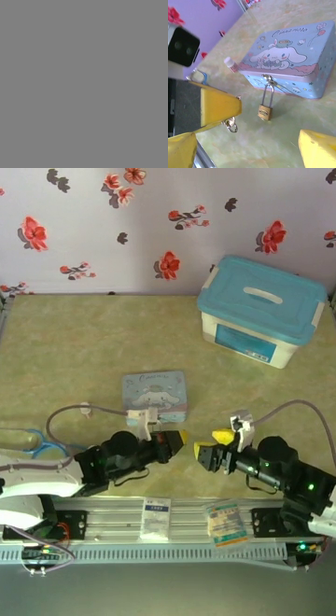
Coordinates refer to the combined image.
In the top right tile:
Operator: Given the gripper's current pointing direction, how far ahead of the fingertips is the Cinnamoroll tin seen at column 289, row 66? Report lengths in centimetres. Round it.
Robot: Something like 15 cm.
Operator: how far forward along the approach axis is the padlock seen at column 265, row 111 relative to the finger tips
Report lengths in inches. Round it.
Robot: Roughly 6 in ahead of the tips.
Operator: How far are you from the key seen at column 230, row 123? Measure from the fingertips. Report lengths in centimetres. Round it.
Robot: 5 cm away.
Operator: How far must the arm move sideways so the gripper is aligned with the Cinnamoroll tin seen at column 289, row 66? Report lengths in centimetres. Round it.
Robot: It comes to 7 cm to the right.
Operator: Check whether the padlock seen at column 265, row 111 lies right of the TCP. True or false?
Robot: True
